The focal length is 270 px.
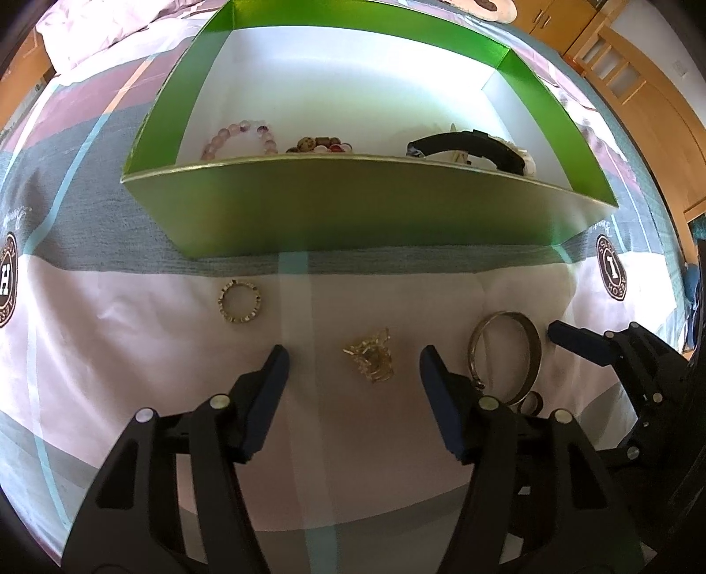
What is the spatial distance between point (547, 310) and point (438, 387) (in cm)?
13.1

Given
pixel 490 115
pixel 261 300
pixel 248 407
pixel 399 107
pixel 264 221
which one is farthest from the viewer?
pixel 490 115

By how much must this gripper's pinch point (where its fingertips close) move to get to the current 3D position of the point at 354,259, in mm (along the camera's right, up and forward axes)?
(1, 46, 12)

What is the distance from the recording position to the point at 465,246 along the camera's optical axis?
0.161m

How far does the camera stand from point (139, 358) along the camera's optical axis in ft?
0.339

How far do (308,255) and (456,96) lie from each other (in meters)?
0.231

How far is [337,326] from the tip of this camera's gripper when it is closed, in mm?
15

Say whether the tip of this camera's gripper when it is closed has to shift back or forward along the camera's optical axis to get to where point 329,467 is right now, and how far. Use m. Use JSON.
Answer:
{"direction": "back", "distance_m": 0.021}

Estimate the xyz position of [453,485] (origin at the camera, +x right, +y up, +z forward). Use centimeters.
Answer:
(5.9, -11.9, 11.6)

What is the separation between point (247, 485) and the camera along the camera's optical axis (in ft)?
0.321

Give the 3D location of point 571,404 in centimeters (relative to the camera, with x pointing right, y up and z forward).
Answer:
(17.5, -9.9, 14.7)

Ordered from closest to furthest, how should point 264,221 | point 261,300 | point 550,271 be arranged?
point 264,221
point 261,300
point 550,271

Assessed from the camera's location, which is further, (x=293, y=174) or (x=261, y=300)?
(x=261, y=300)

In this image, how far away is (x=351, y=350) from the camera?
129 millimetres

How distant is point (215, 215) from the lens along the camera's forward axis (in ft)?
0.296

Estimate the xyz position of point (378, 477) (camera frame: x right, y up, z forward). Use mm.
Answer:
(13, -100, 112)

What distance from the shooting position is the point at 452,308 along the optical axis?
0.146 meters

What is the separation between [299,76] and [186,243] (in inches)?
6.86

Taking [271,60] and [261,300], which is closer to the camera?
[261,300]

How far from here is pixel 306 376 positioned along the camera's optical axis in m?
0.121

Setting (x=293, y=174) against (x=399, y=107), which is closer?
(x=293, y=174)

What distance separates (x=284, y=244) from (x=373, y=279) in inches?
1.91

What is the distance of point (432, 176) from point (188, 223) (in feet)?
0.305

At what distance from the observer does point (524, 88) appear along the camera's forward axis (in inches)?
6.93

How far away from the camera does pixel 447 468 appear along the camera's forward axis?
0.119 meters

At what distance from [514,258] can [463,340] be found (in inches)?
2.97

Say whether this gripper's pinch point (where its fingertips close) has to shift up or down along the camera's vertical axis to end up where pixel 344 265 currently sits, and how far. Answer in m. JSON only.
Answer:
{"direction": "up", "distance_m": 0.043}
